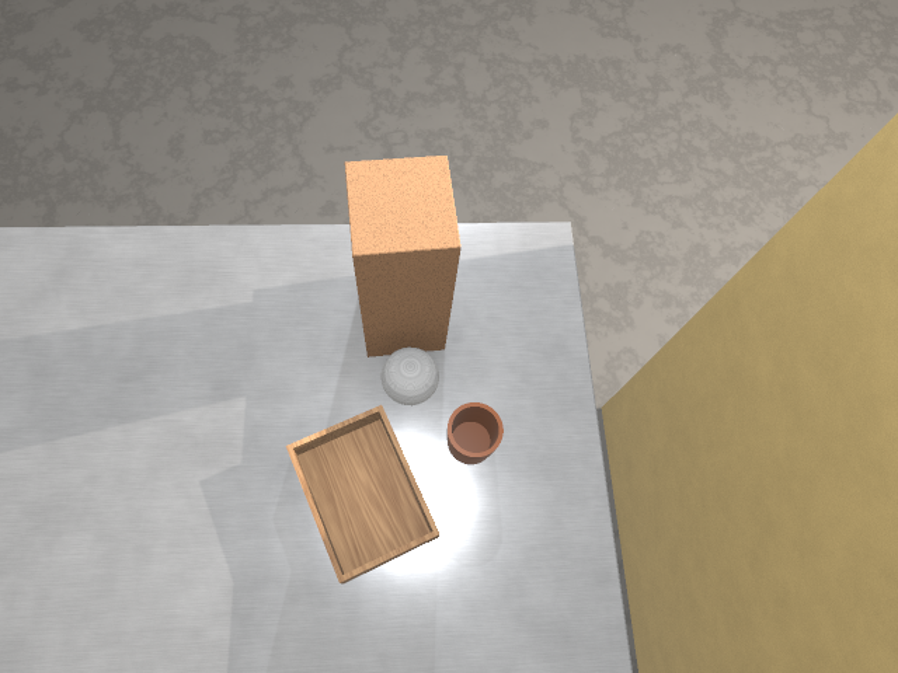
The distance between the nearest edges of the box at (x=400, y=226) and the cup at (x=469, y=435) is 0.08 m.
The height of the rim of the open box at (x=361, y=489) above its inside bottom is 0.03 m.
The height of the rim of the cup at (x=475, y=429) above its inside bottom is 0.05 m.
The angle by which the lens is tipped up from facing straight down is 22 deg.
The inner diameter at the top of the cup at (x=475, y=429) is 0.05 m.
